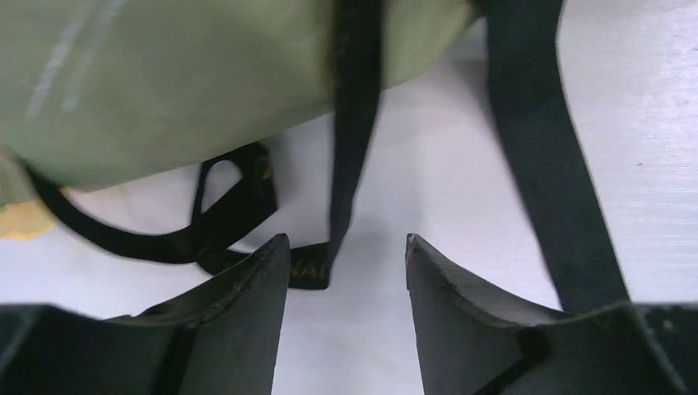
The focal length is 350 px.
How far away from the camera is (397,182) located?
160 millimetres

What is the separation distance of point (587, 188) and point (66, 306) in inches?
15.05

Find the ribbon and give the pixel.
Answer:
(352,148)

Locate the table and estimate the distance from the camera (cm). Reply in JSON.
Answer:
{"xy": [461, 214], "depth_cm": 15.5}

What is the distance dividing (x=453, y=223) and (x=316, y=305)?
0.09 meters

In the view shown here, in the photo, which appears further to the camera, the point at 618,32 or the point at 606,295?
the point at 606,295

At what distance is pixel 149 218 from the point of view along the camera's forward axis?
22.3cm

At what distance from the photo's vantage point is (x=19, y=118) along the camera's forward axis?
12.1 cm

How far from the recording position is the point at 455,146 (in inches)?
5.75

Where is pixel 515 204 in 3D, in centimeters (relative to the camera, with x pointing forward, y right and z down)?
(14.6, 6.8, 0.2)

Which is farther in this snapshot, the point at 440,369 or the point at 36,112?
the point at 36,112

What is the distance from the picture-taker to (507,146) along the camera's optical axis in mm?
139

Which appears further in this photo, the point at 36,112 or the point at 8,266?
the point at 8,266

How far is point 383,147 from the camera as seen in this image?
0.513 feet

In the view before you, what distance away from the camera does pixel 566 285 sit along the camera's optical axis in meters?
0.15

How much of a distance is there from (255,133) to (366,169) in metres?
0.06

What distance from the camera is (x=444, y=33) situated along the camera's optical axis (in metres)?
0.11

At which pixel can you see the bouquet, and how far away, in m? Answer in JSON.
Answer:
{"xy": [165, 74], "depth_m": 0.107}

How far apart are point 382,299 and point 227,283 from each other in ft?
0.36

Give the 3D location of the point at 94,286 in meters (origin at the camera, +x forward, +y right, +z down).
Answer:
(0.272, -0.199, 0.068)
